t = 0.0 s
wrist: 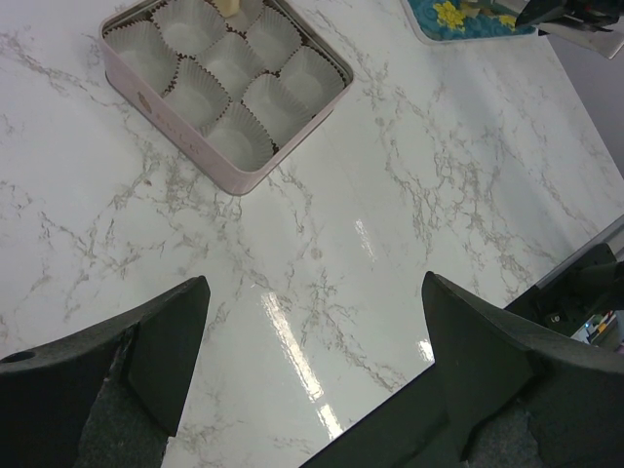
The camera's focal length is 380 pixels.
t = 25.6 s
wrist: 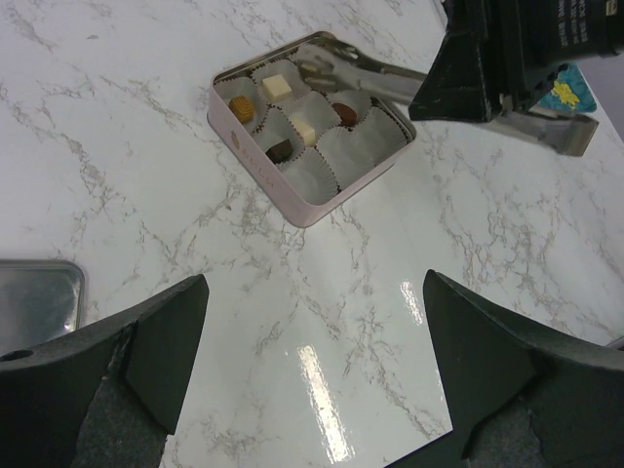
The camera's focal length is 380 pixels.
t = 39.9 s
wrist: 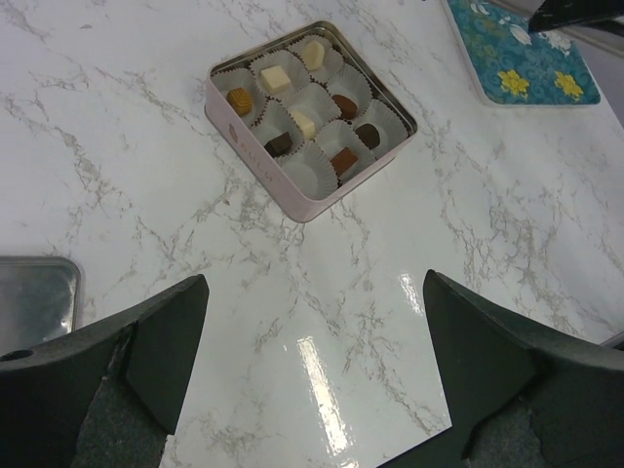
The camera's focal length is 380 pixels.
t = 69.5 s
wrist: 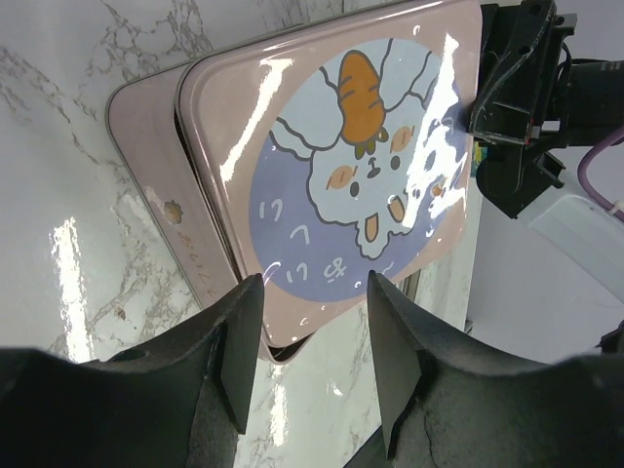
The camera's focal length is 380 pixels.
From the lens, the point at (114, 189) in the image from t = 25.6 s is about 37.8 cm away.
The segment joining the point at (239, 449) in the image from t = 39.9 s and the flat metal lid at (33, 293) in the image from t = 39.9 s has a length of 22.3 cm.
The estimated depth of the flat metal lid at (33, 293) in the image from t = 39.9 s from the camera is 32.2 cm.
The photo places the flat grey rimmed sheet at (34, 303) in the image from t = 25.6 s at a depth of 32.1 cm.
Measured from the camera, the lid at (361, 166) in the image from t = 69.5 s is 21.7 cm away.
